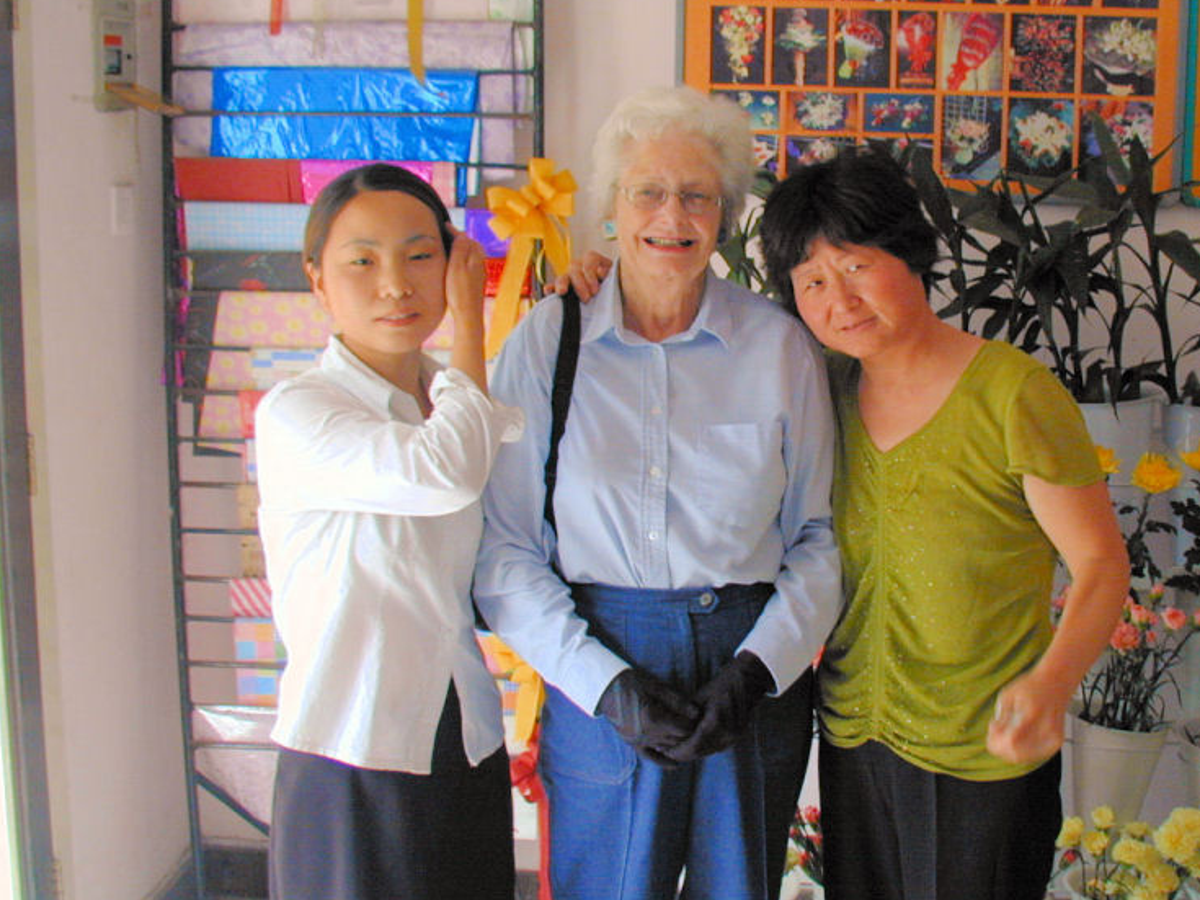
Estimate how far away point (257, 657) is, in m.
2.62
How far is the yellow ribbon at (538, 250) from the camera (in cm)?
184.0
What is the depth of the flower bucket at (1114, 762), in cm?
199.9
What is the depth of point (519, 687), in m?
2.14
